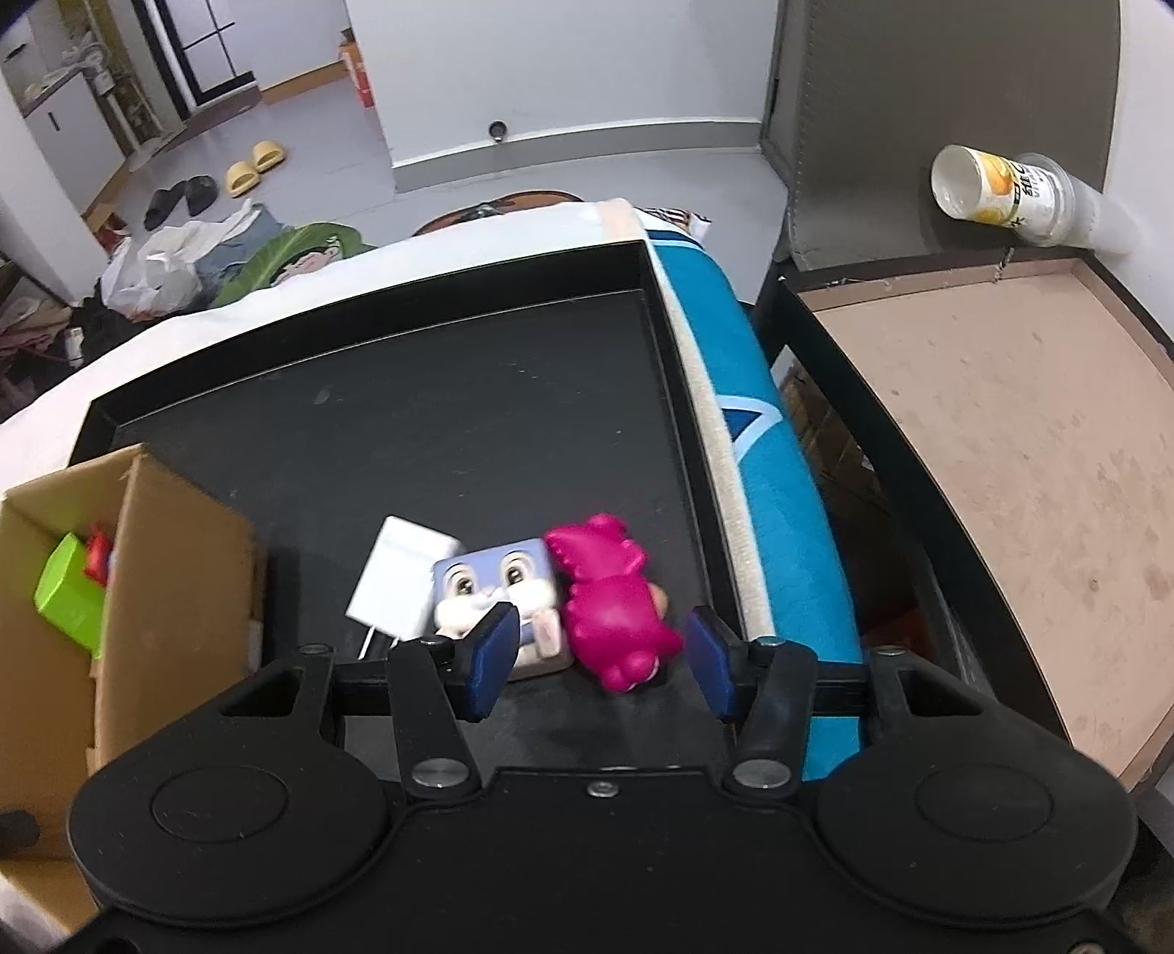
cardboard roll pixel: Not in this picture.
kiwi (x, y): Not in the image.
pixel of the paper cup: (1004, 191)
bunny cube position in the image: (491, 587)
